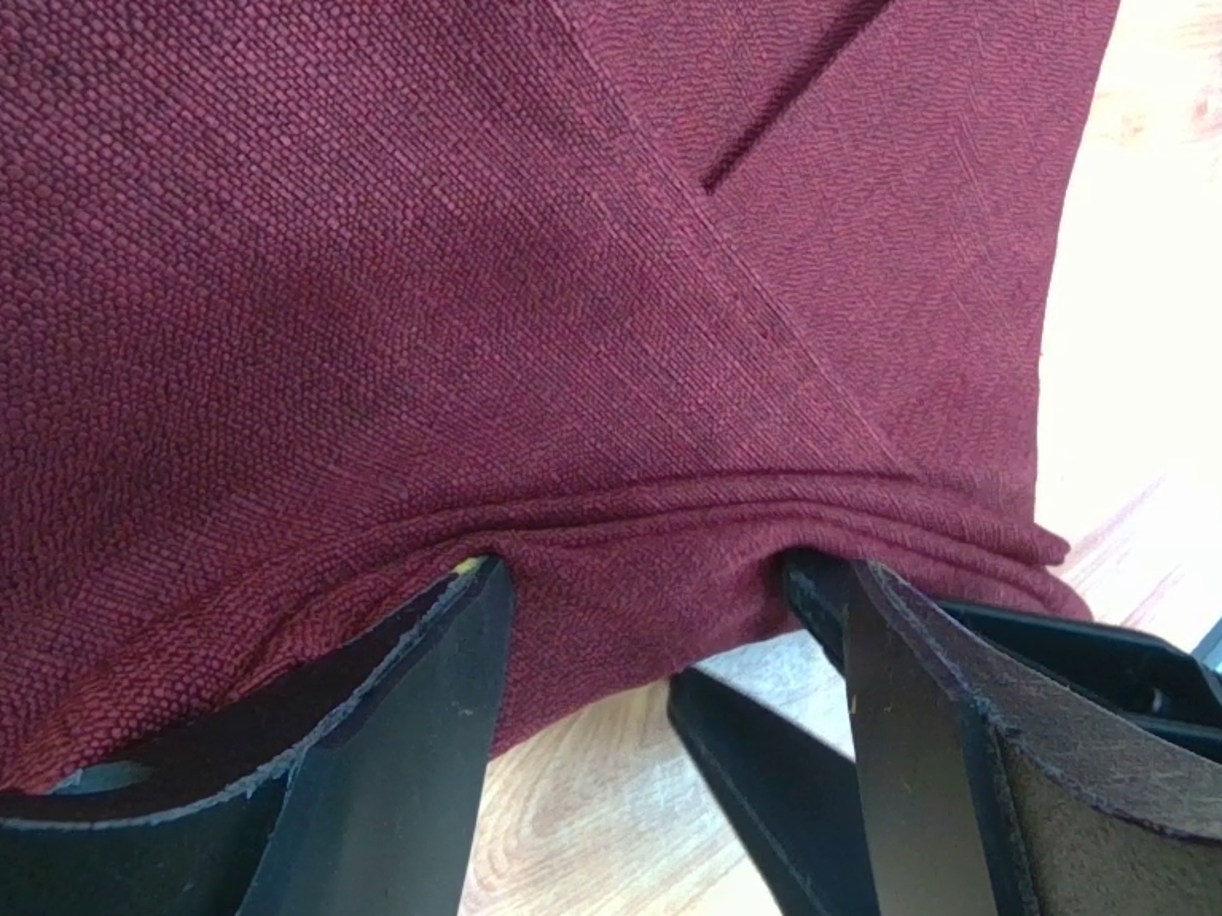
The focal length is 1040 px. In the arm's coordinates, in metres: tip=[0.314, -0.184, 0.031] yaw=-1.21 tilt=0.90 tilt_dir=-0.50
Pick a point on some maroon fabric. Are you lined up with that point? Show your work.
Maroon fabric: at (285, 236)
Where the gripper would land if lowered straight down: (574, 542)
Error right in the image: about -0.040 m
Error up in the image: about 0.050 m
Image right, in the arm's axes = (cos(yaw), sin(yaw)) = (cos(-1.21), sin(-1.21)) = (0.353, -0.936)
Image up, in the arm's axes = (-sin(yaw), cos(yaw)) = (0.936, 0.353)
Move = error right * image right + error up * image up = -0.040 * (0.353, -0.936) + 0.050 * (0.936, 0.353) = (0.033, 0.055) m
New position = tip + move = (0.314, -0.184) + (0.033, 0.055) = (0.347, -0.129) m
Distance to move = sqrt(0.033^2 + 0.055^2) = 0.064 m
Lined up (within 0.02 m)? 0.064 >= 0.02, so no
